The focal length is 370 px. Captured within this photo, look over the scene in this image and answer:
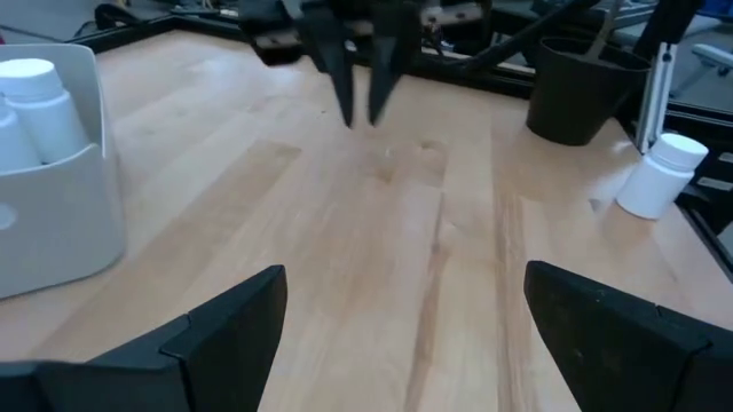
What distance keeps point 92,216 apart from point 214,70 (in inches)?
14.63

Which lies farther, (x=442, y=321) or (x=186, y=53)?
(x=186, y=53)

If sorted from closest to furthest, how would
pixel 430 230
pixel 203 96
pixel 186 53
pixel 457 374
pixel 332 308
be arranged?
pixel 457 374 < pixel 332 308 < pixel 430 230 < pixel 203 96 < pixel 186 53

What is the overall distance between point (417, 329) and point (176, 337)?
0.18 metres

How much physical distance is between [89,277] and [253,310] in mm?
205

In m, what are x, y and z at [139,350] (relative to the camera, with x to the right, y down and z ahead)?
(-0.038, 0.023, 0.061)

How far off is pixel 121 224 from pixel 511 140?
15.96 inches

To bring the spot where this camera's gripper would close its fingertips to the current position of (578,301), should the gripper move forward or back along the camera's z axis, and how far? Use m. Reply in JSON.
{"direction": "back", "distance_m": 0.027}

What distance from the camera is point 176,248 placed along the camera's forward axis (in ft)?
0.83

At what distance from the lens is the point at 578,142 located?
17.99 inches

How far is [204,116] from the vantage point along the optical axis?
0.41 m

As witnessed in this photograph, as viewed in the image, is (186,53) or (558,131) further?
(186,53)

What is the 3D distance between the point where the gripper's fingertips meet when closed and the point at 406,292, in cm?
14.2

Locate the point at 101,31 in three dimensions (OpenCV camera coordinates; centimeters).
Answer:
(-38.7, -25.9, 53.0)

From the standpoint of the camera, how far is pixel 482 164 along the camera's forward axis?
392 mm

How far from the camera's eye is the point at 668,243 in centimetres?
32.2

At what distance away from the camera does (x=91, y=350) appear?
0.19 metres

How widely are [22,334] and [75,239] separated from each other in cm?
5.3

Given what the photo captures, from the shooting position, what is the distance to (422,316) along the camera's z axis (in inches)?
9.16

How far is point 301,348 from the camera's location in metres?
0.21

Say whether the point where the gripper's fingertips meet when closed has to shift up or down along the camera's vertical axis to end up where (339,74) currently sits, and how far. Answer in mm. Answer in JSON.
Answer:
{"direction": "up", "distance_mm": 111}

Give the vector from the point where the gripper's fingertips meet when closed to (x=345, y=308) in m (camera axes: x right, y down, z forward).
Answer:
(-0.025, 0.042, 0.121)

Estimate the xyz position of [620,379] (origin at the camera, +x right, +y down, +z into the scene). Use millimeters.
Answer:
(49, 33, 72)

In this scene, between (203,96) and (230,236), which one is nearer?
(230,236)

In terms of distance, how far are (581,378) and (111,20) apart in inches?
29.40

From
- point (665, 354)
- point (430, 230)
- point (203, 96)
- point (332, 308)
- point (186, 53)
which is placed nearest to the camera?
point (665, 354)

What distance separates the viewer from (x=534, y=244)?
0.30m
